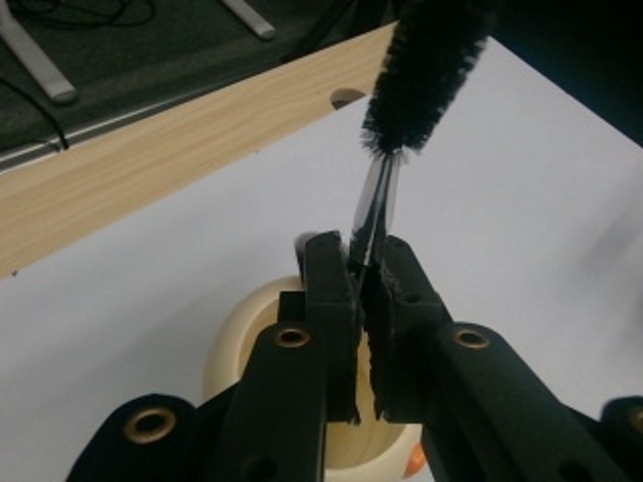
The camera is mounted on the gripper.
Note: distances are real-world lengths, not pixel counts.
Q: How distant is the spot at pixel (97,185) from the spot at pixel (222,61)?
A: 47.8 inches
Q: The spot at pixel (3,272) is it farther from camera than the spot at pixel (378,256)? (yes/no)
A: yes
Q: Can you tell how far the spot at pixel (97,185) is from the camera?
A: 13.5 inches
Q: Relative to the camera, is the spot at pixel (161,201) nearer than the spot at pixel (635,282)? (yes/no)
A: yes
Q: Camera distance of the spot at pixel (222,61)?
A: 55.8 inches
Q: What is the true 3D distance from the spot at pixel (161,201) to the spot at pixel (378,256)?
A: 10.4 inches
